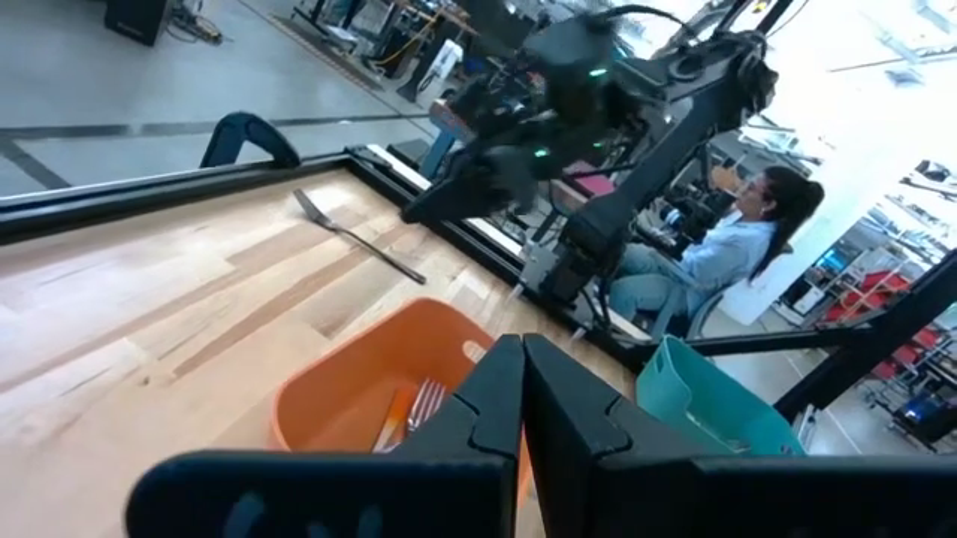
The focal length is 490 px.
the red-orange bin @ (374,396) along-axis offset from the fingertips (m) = 0.218
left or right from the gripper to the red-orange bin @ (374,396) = left
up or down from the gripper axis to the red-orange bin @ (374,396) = down
